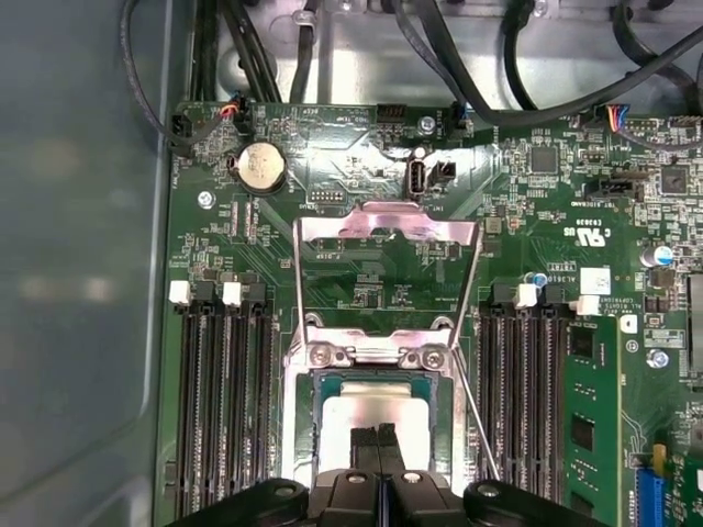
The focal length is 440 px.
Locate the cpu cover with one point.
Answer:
(385, 224)

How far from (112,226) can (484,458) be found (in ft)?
0.553

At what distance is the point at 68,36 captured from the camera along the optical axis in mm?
121

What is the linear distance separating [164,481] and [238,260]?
0.096 meters

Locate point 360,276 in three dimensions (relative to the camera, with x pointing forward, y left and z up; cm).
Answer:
(18.6, -0.5, -0.3)

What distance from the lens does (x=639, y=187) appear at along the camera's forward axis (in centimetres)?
18.8

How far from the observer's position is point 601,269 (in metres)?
0.187

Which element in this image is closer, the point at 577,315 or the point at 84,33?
the point at 84,33

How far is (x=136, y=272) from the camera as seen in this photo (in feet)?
0.546

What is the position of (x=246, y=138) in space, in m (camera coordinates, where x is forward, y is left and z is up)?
(0.190, 0.045, 0.056)

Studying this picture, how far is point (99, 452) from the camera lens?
14.4 centimetres

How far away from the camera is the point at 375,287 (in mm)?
186

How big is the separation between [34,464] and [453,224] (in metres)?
0.137

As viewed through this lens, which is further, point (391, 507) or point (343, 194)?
point (343, 194)

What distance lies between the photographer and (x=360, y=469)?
11.4cm

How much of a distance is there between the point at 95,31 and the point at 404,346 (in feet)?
0.502

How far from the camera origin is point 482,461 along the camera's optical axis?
0.587ft

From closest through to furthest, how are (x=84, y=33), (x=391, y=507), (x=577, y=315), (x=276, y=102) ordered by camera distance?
(x=391, y=507) → (x=84, y=33) → (x=577, y=315) → (x=276, y=102)

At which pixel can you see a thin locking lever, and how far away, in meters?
[475, 413], 0.180 meters
